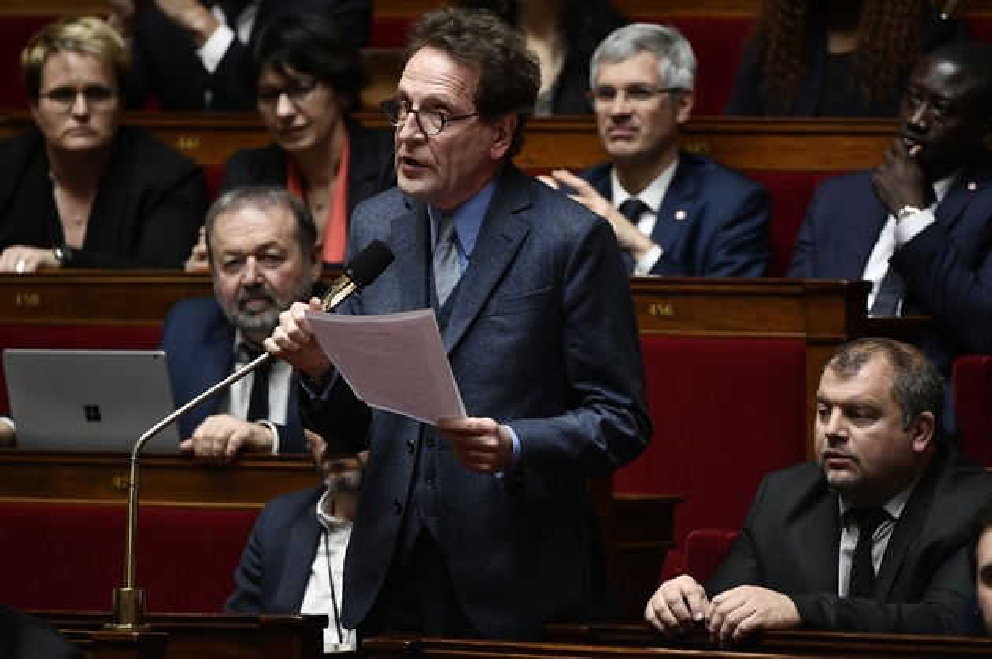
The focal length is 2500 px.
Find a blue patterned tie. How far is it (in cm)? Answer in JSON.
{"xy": [446, 258], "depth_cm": 317.7}
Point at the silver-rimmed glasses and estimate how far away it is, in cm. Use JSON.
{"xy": [421, 115], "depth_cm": 309.7}
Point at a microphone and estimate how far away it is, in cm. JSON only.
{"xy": [329, 301], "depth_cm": 294.5}
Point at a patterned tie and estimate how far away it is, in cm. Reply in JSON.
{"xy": [895, 279], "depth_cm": 434.6}
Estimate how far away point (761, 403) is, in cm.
403.6
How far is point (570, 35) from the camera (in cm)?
511.7
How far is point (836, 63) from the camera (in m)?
4.994
